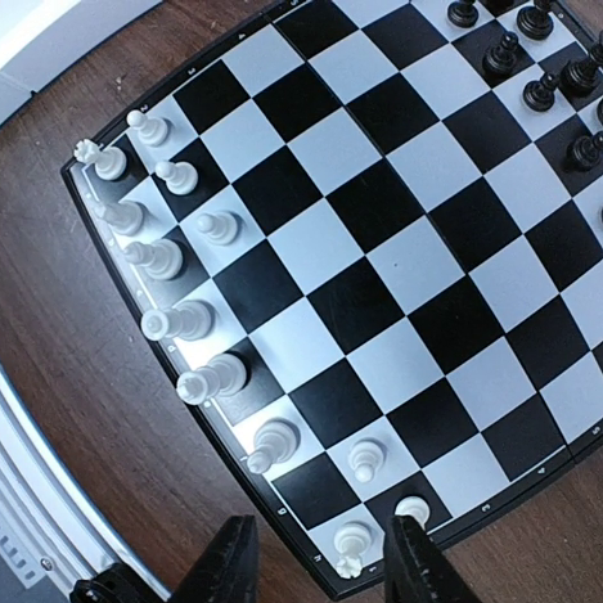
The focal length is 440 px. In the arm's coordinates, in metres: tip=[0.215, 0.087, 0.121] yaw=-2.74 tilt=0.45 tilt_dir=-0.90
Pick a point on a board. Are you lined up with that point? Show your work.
Board: at (426, 292)
Where the gripper would land: (347, 431)
Offset right in the picture ≈ 0.036 m
Offset up in the picture ≈ 0.061 m
Picture right, in the arm's axes = (cos(yaw), sin(yaw)) = (cos(-2.74), sin(-2.74)) = (-0.920, -0.391)
Picture up, in the arm's axes = (-sin(yaw), cos(yaw)) = (0.391, -0.920)
Move = offset right × picture right + offset up × picture up = 0.036 × (-0.920, -0.391) + 0.061 × (0.391, -0.920) = (-0.009, -0.070) m
Goal = tip + move = (0.215, 0.087) + (-0.009, -0.070) = (0.206, 0.017) m
Length of the move = √((-0.009)² + (-0.070)²) = 0.071 m
Lined up (within 0.02 m)? 0.071 ≥ 0.02, so no
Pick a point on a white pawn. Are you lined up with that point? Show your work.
White pawn: at (180, 176)
Where the gripper would land: (347, 431)
Offset right in the picture ≈ -0.073 m
Offset up in the picture ≈ 0.117 m
Picture right, in the arm's axes = (cos(yaw), sin(yaw)) = (cos(-2.74), sin(-2.74)) = (-0.920, -0.391)
Picture up, in the arm's axes = (-sin(yaw), cos(yaw)) = (0.391, -0.920)
Move = offset right × picture right + offset up × picture up = -0.073 × (-0.920, -0.391) + 0.117 × (0.391, -0.920) = (0.113, -0.079) m
Goal = tip + move = (0.215, 0.087) + (0.113, -0.079) = (0.328, 0.008) m
Length of the move = √(0.113² + (-0.079)²) = 0.138 m
Lined up (within 0.02 m)? 0.138 ≥ 0.02, so no
